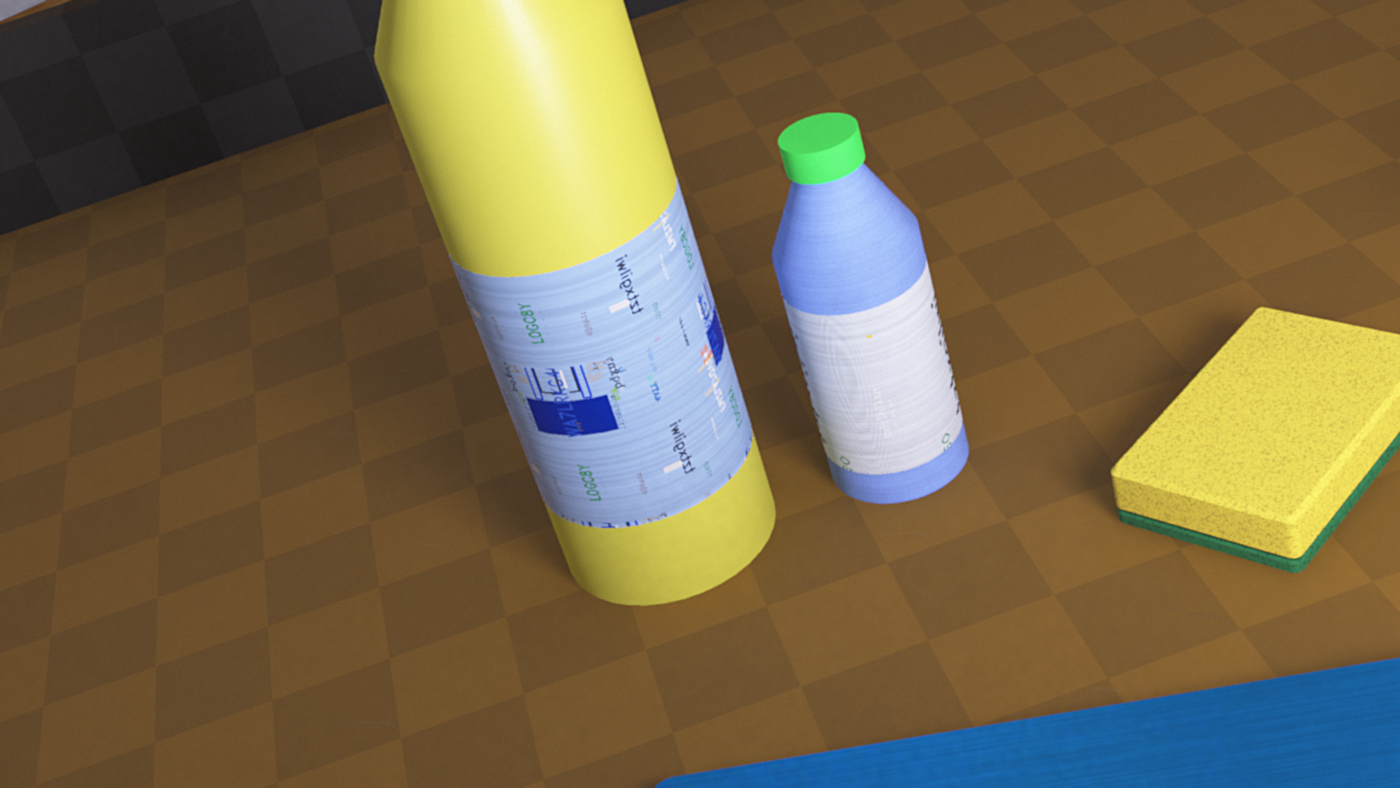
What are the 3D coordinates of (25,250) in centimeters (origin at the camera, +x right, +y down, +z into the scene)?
(-41.7, -8.9, 120.0)

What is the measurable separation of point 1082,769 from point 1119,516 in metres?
0.14

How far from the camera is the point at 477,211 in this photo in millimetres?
667

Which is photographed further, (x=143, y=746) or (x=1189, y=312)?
(x=1189, y=312)

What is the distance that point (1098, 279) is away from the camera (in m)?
0.87

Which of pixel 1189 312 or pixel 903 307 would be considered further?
pixel 1189 312

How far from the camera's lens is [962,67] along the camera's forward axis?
42.24 inches

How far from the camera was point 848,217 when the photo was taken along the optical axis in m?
0.71

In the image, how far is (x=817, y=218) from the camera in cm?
71.4

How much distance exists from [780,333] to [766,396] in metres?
0.05

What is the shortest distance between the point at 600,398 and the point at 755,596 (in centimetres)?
10.5

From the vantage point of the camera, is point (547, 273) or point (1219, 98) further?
point (1219, 98)

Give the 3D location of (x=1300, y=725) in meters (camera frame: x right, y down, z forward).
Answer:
(0.189, 0.104, 0.610)

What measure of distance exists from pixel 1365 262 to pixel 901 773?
1.112 ft

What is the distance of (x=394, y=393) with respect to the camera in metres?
0.94

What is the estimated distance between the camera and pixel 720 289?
94.5cm

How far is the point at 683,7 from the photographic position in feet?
4.09
